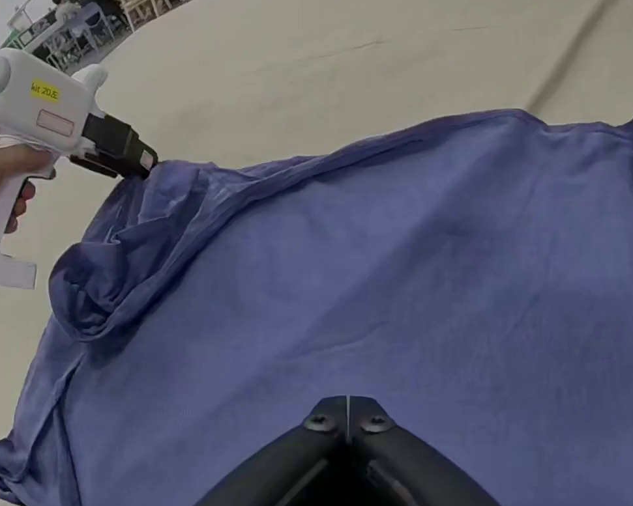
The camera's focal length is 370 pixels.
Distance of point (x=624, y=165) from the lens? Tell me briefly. It's 20.6 centimeters away.
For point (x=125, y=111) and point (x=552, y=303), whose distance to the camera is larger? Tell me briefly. Point (x=125, y=111) lies farther out.
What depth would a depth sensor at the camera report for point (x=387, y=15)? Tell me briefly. Maybe 47.6 centimeters.
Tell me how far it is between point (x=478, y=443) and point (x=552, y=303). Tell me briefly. I get 9.0 centimeters.
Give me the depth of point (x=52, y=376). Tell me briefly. That's 28.9 centimeters.
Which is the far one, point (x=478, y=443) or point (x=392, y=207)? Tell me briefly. Looks like point (x=392, y=207).
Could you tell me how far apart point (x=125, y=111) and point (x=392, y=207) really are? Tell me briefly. It comes to 61.9 centimeters.
